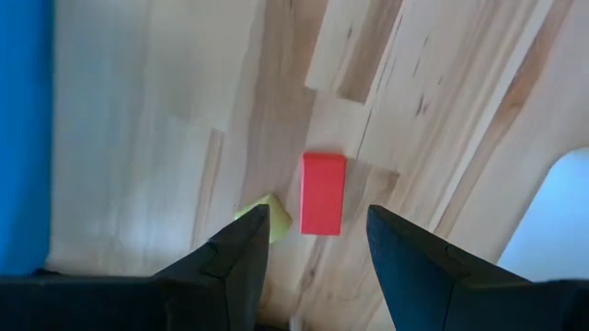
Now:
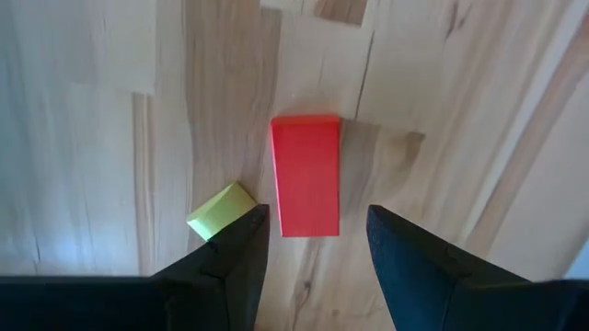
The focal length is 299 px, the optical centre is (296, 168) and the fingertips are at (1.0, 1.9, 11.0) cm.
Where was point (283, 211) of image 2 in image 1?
[304, 215]
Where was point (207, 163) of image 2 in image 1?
[253, 179]
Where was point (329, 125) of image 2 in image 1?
[339, 161]
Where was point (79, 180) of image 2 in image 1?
[160, 184]
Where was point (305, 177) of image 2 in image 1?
[321, 194]
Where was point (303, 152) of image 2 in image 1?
[322, 177]
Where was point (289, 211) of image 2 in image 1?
[307, 216]
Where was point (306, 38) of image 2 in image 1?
[330, 107]
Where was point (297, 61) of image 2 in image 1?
[323, 120]
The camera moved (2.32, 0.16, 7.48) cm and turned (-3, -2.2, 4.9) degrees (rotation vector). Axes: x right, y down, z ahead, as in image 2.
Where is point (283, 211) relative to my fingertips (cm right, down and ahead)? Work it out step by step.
Same point in image 1: (304, 215)
Lens distortion: small
Without the rotation = (304, 215) rotated by (3, 2.2, -4.9) degrees = (319, 198)
Disparity in x = 319 − 283 = 36 px
Pixels from centre = 319 − 296 = 23 px
Depth = (focal length × move right − pixels from centre × move ahead) ÷ disparity = (299 × 2.32 − 23 × 7.48) ÷ 36 = (693.68 − 172.04) ÷ 36 = 521.64 ÷ 36 = 14.5 cm
Right of the camera = (x − centre x) × depth ÷ focal length = (283 − 296) × 14.5 ÷ 299 = -0.6 cm
Down from the camera = (y − centre y) × depth ÷ focal length = (211 − 168) × 14.5 ÷ 299 = 2.1 cm
From the fingertips = (right, down, depth) − fingertips = (-0.6, 2.1, 14.5) − (1.0, 1.9, 11.0) = (-1.6, 0.2, 3.5) cm
Is that point where the fingertips would close? no
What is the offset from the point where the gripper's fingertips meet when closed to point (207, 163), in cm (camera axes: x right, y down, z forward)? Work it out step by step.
Same point in image 1: (253, 179)
Lens distortion: small
Without the rotation = (253, 179) rotated by (3, 2.2, -4.9) degrees = (265, 166)
Disparity in x = 265 − 207 = 58 px
Pixels from centre = 265 − 296 = -31 px
Depth = (focal length × move right − pixels from centre × move ahead) ÷ disparity = (299 × 2.32 − (-31) × 7.48) ÷ 58 = (693.68 − (-231.88)) ÷ 58 = 925.56 ÷ 58 = 16.0 cm
Right of the camera = (x − centre x) × depth ÷ focal length = (207 − 296) × 16.0 ÷ 299 = -4.8 cm
Down from the camera = (y − centre y) × depth ÷ focal length = (163 − 168) × 16.0 ÷ 299 = -0.3 cm
From the fingertips = (right, down, depth) − fingertips = (-4.8, -0.3, 16.0) − (1.0, 1.9, 11.0) = (-5.8, -2.2, 5.0) cm
Is that point where the fingertips would close? no
